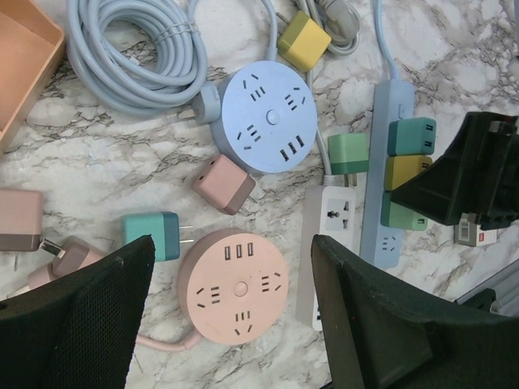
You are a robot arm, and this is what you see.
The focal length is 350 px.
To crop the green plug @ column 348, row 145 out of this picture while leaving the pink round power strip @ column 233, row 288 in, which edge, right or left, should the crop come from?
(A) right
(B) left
(A)

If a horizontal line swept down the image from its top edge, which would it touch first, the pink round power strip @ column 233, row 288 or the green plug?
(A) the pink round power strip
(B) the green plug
(B)

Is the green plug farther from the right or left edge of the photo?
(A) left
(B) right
(A)

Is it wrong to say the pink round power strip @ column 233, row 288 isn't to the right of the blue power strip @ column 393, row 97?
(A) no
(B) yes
(A)

